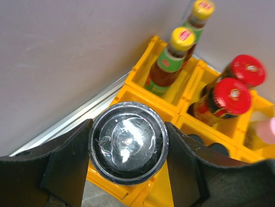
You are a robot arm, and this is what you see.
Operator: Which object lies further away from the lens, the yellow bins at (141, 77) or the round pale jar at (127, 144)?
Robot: The yellow bins
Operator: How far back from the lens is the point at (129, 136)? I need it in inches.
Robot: 5.1 in
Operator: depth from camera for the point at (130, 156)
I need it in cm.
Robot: 12.5 cm
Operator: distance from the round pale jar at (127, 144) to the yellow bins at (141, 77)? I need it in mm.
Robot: 300 mm
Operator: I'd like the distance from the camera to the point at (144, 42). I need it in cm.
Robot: 37.6 cm
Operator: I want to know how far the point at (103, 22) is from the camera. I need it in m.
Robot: 0.240 m
